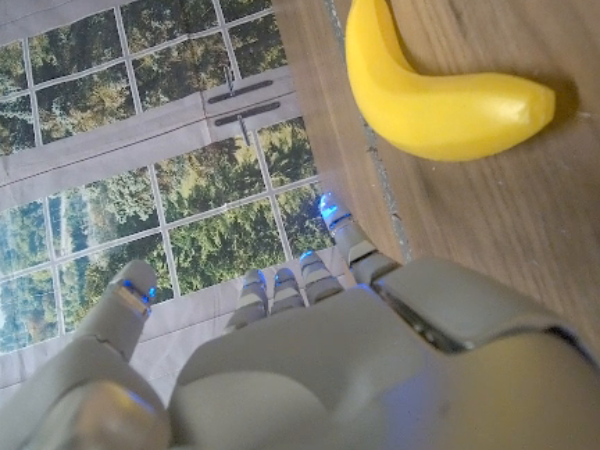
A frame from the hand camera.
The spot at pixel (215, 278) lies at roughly 0.506 meters from the camera.
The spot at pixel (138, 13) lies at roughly 0.605 meters from the camera.
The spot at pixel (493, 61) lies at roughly 0.142 meters from the camera.
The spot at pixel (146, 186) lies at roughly 0.533 meters from the camera.
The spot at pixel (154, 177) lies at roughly 0.538 meters from the camera.
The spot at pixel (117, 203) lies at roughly 0.523 meters from the camera.
